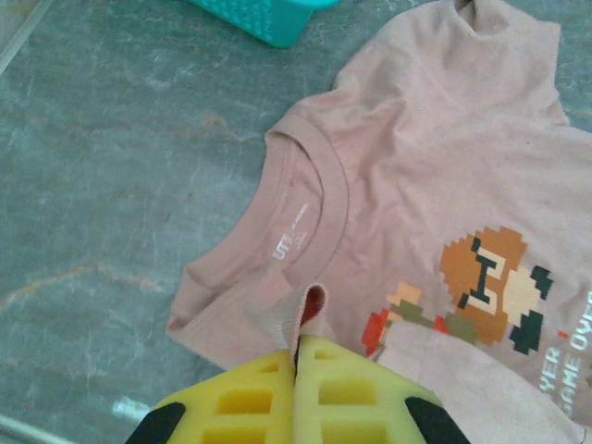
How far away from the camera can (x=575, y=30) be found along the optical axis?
1.310 feet

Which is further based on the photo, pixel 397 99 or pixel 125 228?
pixel 397 99

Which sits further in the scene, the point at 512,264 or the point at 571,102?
the point at 571,102

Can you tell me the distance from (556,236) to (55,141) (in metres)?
0.46

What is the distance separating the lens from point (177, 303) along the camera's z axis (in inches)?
11.06

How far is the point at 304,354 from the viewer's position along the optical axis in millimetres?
76

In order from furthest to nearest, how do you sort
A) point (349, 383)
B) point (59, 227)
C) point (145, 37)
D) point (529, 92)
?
point (529, 92)
point (145, 37)
point (59, 227)
point (349, 383)

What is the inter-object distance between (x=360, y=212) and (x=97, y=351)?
0.24 meters

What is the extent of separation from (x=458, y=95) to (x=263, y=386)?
0.38 m

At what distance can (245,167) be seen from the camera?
0.32 meters

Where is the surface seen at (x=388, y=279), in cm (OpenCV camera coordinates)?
(8.3, 4.9, 31.2)

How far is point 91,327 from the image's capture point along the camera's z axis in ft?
0.90

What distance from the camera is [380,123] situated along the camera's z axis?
1.091 ft

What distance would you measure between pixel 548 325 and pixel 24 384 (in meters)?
0.43

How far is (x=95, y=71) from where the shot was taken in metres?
0.31

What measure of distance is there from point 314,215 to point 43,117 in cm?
24.1

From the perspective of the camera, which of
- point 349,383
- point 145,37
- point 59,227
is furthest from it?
point 145,37

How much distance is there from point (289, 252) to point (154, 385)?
146 mm

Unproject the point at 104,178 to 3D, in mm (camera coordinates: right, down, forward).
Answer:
(-154, -37, 297)

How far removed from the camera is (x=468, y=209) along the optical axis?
338 millimetres

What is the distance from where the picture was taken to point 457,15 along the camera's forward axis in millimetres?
375

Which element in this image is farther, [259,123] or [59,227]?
[259,123]

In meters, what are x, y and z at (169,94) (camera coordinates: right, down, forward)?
(-0.107, -0.112, 0.318)
